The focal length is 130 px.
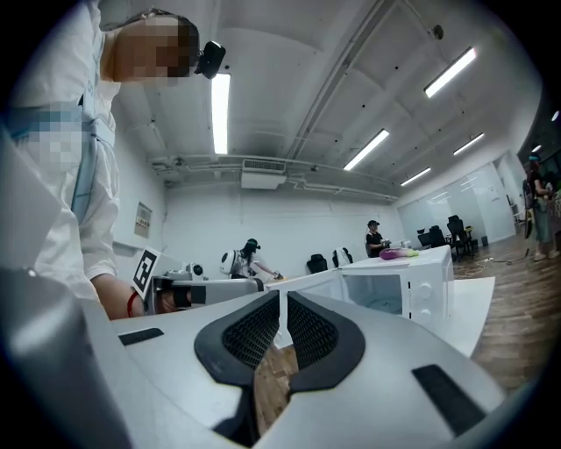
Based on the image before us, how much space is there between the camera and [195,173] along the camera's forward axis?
277.9cm

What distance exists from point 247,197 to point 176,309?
316.6 cm

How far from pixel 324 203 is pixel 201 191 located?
3290mm

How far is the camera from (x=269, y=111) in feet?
6.168

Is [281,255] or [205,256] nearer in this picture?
[205,256]

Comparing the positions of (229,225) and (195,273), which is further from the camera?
(229,225)

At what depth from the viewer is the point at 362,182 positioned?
165.06 inches

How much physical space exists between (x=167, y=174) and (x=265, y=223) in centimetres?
242.4

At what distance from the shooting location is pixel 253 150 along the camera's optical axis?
8.785 ft

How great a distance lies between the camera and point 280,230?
3.126 m

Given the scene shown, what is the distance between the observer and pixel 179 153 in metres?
2.153

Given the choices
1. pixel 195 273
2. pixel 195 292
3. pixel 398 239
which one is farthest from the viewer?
pixel 398 239

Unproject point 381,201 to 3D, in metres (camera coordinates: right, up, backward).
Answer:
(4.204, 1.038, -4.738)

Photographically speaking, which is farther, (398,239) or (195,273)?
(398,239)

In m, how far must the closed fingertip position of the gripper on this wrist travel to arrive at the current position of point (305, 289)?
0.452

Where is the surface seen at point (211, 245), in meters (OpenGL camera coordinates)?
(-1.454, -0.417, -2.565)

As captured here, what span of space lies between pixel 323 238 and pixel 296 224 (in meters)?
0.841

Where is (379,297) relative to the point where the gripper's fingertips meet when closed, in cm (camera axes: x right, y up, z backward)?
(53.1, -33.2, -45.8)

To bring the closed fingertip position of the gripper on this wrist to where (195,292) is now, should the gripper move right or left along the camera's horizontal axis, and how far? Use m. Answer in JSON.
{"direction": "left", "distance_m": 0.083}

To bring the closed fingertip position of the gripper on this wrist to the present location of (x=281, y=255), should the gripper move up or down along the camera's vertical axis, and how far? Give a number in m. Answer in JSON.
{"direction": "down", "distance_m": 0.619}

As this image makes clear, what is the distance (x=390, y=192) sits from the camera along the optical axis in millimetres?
4713

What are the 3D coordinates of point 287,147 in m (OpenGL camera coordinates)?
(0.147, 1.766, -2.734)

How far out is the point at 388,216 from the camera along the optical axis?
180.53 inches

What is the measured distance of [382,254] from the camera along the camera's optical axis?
467mm

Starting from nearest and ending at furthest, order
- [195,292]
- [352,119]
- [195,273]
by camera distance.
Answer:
[195,292]
[195,273]
[352,119]

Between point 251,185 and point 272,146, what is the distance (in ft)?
3.296

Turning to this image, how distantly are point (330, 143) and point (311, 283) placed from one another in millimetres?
3488
